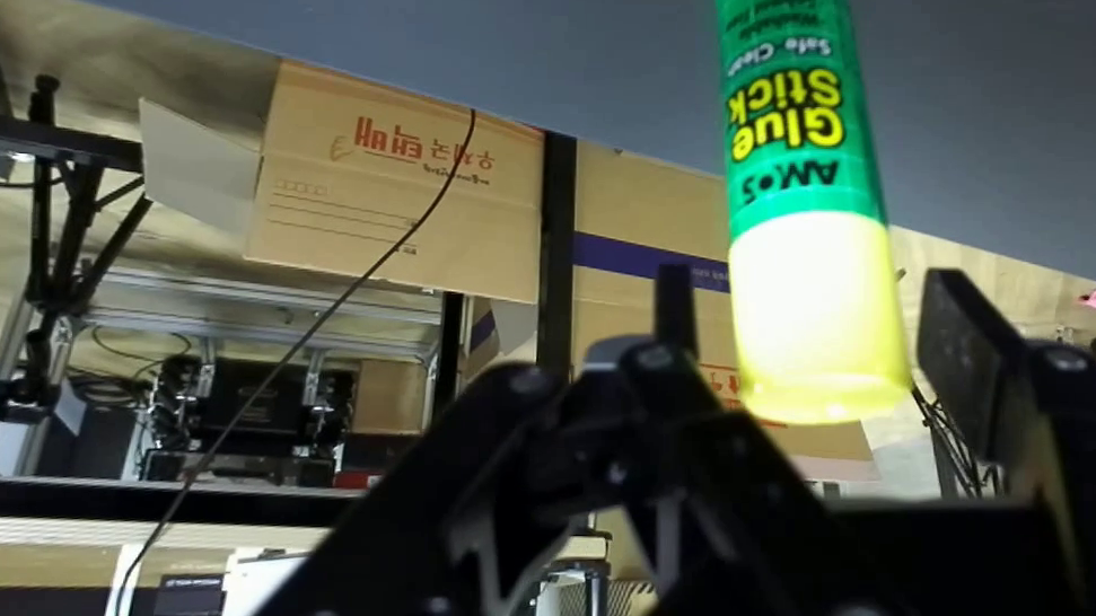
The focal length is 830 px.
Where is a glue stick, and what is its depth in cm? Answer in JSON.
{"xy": [812, 270], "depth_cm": 15.3}
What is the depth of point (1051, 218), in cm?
34.8
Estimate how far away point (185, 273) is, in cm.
212.6
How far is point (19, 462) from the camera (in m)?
1.721
